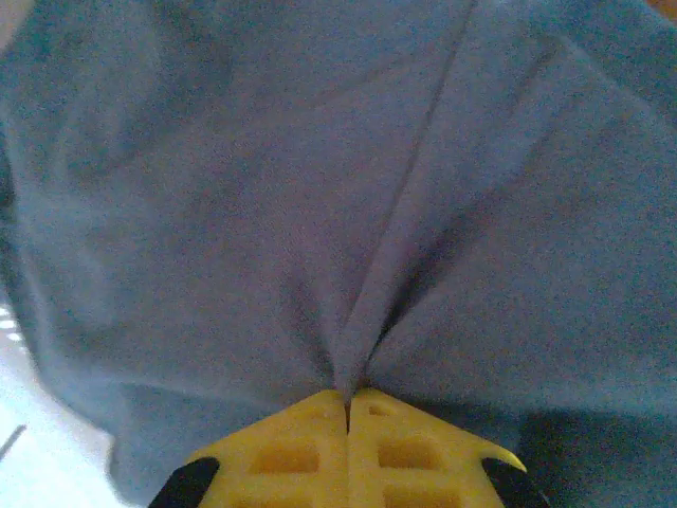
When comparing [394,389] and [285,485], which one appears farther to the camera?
[394,389]

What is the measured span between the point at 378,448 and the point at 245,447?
21mm

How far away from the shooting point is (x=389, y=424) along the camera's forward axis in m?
0.073

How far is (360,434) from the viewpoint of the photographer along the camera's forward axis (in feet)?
0.229

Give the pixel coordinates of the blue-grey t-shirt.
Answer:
[318,191]

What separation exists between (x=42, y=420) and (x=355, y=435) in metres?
0.351

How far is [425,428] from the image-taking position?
72mm

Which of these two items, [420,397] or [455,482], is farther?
[420,397]

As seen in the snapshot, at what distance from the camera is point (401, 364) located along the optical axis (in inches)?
4.07

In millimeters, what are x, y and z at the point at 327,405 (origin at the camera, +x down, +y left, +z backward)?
(29, 2, -82)

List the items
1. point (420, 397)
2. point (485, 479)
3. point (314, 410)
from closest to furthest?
point (485, 479) → point (314, 410) → point (420, 397)

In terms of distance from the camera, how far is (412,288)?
112 mm

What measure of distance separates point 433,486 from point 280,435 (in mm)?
27

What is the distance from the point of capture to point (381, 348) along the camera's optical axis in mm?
105

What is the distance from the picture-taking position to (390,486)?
0.057 meters

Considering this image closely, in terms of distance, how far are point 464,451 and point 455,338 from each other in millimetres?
41

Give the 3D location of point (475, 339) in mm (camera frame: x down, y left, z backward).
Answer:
(20, -34, -103)

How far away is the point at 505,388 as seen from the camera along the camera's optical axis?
9.9cm
